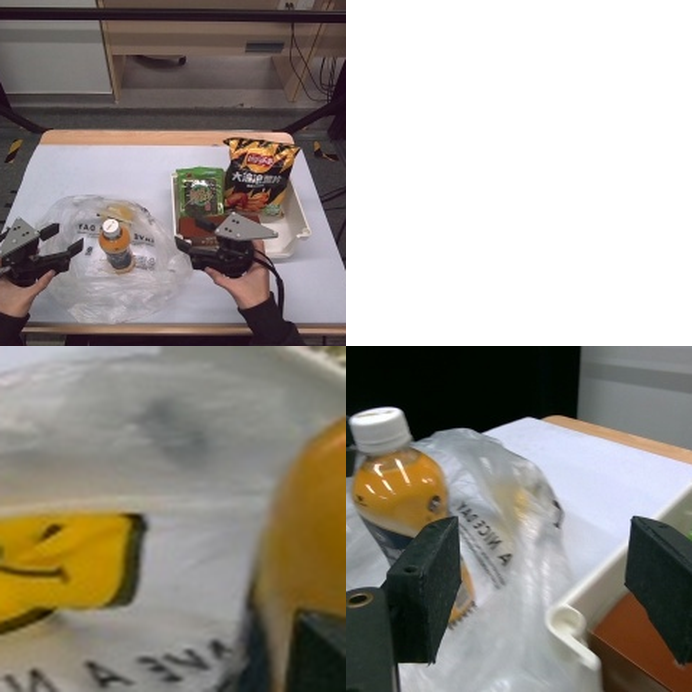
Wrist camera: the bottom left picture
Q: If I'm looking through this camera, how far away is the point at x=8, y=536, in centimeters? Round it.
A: 25
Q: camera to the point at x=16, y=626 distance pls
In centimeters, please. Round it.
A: 26
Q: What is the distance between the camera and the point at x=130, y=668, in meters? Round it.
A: 0.26
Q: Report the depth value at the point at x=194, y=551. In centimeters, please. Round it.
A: 27
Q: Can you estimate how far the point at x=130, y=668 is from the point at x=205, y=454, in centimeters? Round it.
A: 8
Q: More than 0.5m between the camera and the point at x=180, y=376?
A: Nope
